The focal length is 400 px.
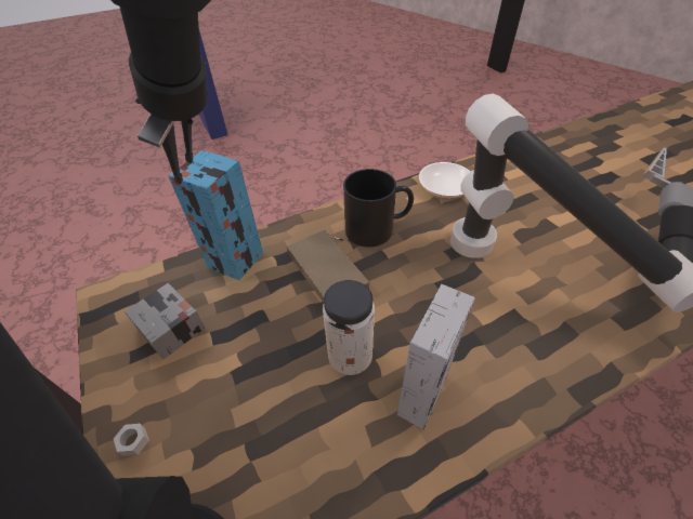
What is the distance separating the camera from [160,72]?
0.950ft

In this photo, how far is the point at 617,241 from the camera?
0.528 m

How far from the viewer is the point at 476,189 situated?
2.007 feet

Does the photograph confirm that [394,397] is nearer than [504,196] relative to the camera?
Yes

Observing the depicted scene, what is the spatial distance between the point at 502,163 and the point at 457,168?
27.8 cm

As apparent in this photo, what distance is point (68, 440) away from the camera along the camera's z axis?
0.204 meters

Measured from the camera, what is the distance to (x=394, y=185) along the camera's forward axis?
0.668 m

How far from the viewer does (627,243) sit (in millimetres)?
524

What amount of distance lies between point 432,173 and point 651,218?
41.7 cm

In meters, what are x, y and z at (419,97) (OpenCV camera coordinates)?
(0.445, -0.985, 2.425)

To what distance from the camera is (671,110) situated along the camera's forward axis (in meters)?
1.017

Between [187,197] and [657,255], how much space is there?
638mm

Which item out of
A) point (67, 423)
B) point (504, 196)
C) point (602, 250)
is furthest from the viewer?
point (602, 250)

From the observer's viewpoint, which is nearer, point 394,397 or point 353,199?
point 394,397

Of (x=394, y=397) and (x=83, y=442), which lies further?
(x=394, y=397)

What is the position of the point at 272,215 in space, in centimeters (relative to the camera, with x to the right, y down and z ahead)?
(-32.2, -19.1, 173.1)

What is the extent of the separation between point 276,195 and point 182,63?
61.38 inches

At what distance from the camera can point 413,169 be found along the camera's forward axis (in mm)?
1935

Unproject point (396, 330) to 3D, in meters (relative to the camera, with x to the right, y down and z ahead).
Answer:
(0.076, 0.107, 0.601)

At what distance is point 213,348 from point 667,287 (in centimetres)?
63.0

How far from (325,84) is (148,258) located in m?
1.640

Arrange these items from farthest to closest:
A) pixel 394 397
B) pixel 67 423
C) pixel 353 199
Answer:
pixel 353 199, pixel 394 397, pixel 67 423

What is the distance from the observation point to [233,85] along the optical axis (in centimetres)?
259.8
